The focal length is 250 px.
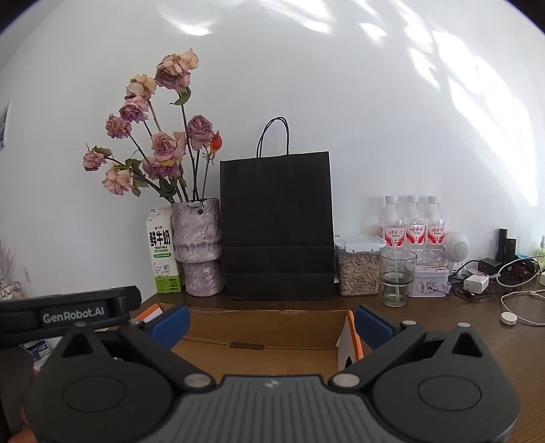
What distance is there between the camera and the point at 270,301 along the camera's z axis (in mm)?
586

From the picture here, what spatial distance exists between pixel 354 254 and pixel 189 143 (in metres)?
0.427

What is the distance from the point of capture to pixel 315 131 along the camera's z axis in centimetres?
59.6

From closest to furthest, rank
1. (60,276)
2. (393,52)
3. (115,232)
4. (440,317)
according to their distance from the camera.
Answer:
1. (440,317)
2. (393,52)
3. (115,232)
4. (60,276)

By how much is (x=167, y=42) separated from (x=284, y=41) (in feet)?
1.310

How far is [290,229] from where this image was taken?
0.551 metres

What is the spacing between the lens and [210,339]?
41.1 cm

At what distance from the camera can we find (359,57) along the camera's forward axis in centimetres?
52.4

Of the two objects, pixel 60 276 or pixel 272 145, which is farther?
pixel 60 276

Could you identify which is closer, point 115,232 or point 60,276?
point 115,232

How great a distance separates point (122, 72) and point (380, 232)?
3.295ft

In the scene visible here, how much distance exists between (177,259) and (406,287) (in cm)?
54.4

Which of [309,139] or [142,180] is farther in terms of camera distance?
[309,139]

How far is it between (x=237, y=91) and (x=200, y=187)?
0.293 m

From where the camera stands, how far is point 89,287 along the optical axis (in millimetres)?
843

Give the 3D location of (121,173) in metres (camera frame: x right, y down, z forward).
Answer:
(-0.343, -0.163, 0.482)

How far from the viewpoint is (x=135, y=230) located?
0.742 metres

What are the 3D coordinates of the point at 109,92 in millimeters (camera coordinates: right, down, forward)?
(-597, -558, 651)

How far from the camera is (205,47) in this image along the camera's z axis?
0.577 metres

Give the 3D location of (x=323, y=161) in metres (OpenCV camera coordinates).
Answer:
(0.104, -0.176, 0.498)

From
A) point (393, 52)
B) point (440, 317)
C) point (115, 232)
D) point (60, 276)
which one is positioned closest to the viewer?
point (440, 317)

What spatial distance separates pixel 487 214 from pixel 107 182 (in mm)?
1020

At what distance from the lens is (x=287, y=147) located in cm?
58.9
